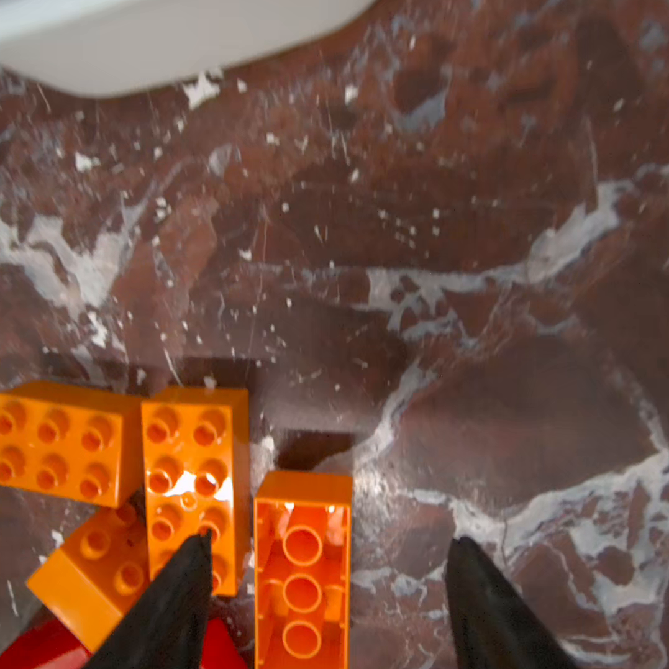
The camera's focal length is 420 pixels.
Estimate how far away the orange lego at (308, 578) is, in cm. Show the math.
Actual span ≈ 3.2 cm
Edges: (255, 577), (349, 579)
Span in the image = √((349 − 255)² + (579 − 577)²) = 94 px
Depth = focal length × actual span / span in the image = 420 × 3.2 / 94 = 14.3 cm
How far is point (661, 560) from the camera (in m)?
0.15
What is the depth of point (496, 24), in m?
0.13
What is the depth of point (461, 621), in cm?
8.3
